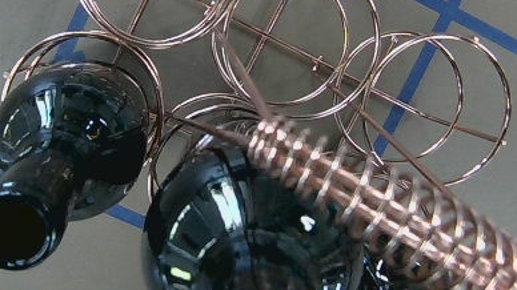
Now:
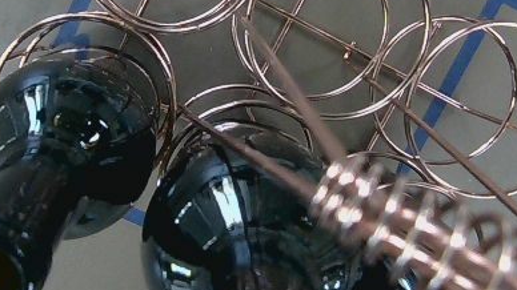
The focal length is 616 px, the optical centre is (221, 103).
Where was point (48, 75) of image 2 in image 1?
[55, 81]
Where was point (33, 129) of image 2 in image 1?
[45, 124]
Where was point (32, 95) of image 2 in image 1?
[42, 98]
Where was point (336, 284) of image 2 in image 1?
moved
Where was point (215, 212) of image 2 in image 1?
moved
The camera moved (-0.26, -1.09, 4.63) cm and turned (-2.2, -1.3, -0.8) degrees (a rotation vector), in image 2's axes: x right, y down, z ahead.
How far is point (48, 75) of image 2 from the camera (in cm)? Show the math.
Match in image 1: (55, 81)
Lens distortion: small
Without the rotation = (55, 81) rotated by (2.2, 1.3, 0.8) degrees = (70, 55)
Disparity in x = 70 - 48 = 22 px
Pixels from centre = 70 - 221 = -151 px
Depth = (focal length * move right - pixels from centre * move ahead) / disparity = (616 * (-0.26) - (-151) * 4.63) / 22 = (-160.16 - (-699.13)) / 22 = 538.97 / 22 = 24.5 cm
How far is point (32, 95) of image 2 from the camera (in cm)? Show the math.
Match in image 1: (42, 98)
Lens distortion: small
Without the rotation = (42, 98) rotated by (2.2, 1.3, 0.8) degrees = (57, 72)
Disparity in x = 57 - 32 = 25 px
Pixels from centre = 57 - 221 = -164 px
Depth = (focal length * move right - pixels from centre * move ahead) / disparity = (616 * (-0.26) - (-164) * 4.63) / 25 = (-160.16 - (-759.32)) / 25 = 599.16 / 25 = 24.0 cm
